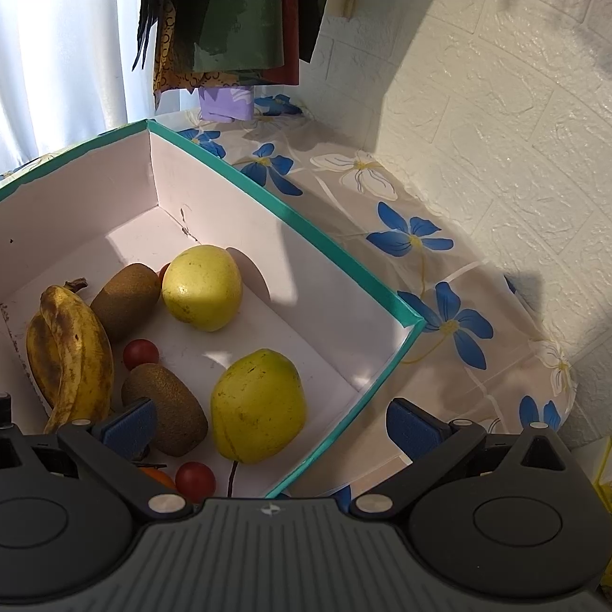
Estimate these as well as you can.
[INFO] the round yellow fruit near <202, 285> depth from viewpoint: 24 cm
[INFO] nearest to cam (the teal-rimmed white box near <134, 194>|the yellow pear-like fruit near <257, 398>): the yellow pear-like fruit
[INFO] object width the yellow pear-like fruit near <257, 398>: 6 cm
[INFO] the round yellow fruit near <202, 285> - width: 6 cm
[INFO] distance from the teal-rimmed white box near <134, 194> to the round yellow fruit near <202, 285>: 16 cm
